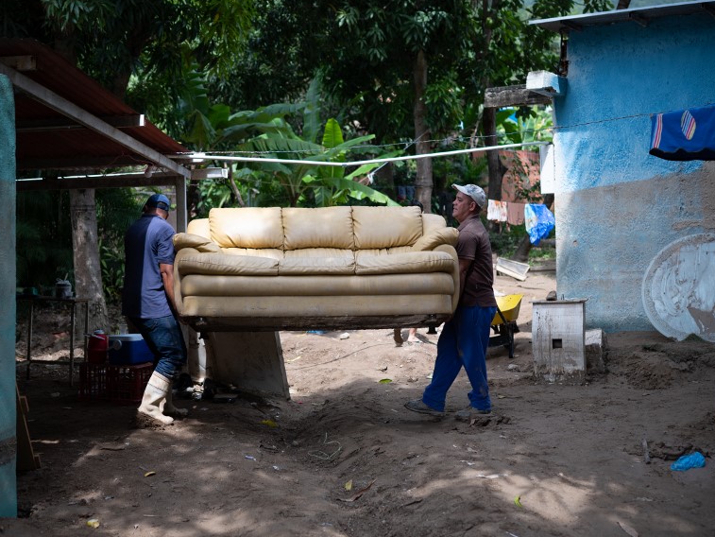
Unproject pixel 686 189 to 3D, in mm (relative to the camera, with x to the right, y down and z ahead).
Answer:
(3916, -940, 9350)

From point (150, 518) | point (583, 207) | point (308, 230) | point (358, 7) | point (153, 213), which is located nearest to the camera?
point (150, 518)

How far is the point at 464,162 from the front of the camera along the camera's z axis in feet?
71.6

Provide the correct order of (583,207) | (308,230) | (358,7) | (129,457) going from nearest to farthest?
(129,457) → (308,230) → (583,207) → (358,7)

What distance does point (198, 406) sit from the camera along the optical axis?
753 centimetres

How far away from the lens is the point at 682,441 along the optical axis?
5.75 m

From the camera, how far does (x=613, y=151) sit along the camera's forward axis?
32.3 feet

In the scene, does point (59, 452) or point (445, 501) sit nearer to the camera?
point (445, 501)

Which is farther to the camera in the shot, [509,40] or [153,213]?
[509,40]

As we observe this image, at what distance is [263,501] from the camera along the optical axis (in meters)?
4.85

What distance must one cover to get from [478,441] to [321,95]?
12.1 metres

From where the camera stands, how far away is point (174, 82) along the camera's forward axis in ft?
38.3

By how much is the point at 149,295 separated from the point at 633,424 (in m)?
4.11

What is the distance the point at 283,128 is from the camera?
15.5 m

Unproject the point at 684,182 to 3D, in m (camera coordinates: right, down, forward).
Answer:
(3.90, -1.02, 9.36)

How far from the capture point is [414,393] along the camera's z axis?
28.1ft

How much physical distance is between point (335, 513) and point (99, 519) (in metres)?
1.39

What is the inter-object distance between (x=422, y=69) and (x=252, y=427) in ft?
33.2

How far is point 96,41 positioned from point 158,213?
3630 mm

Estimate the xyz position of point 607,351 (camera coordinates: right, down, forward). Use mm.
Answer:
(2796, 923, 8770)

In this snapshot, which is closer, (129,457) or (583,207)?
(129,457)

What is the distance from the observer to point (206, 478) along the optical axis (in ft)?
17.3

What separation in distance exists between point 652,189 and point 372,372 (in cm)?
408
